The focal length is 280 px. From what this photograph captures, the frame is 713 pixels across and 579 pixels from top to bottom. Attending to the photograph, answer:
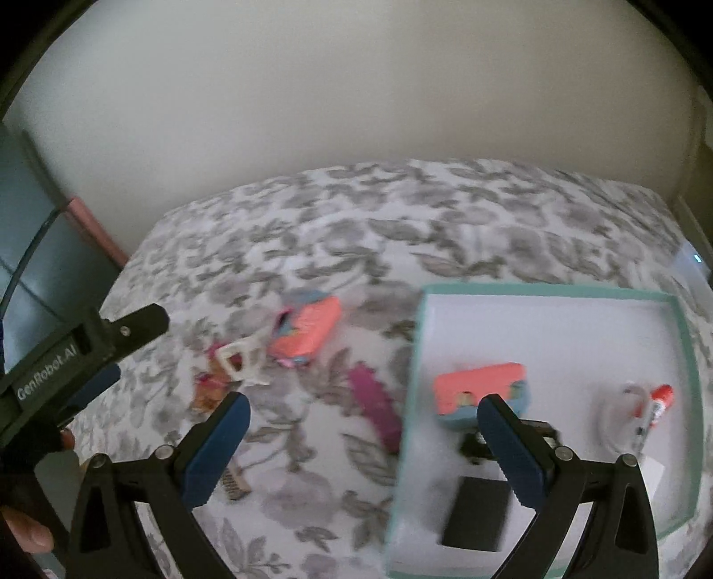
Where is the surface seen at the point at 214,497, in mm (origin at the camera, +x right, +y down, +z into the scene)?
(-150, 188, 203)

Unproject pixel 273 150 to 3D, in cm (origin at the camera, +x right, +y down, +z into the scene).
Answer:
(-18.8, -34.9, 49.1)

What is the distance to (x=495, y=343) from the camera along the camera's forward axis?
21.7 cm

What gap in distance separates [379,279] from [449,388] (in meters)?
0.14

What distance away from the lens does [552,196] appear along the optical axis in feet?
0.95

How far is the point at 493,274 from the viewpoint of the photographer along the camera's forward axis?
0.25 metres

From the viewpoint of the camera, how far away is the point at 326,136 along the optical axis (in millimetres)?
444

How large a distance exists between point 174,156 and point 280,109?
0.38 meters

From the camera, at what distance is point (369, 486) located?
186 mm

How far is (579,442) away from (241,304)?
1.296ft

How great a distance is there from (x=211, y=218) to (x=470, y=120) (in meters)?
0.55

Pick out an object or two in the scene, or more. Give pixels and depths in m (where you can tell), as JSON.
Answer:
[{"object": "floral-print bedspread", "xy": [339, 241], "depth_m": 0.333}, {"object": "magenta comb", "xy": [377, 408], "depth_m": 0.220}, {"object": "coral-and-blue toy case", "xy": [481, 392]}, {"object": "red-capped tube", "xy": [655, 403]}, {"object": "black block", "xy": [477, 512], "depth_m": 0.130}]

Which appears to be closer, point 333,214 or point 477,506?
point 477,506

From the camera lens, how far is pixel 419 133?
0.40 metres

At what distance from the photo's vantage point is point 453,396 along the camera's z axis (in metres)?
0.19

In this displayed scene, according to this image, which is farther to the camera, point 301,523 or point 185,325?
point 185,325

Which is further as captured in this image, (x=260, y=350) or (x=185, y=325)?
(x=185, y=325)

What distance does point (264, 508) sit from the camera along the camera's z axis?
191mm
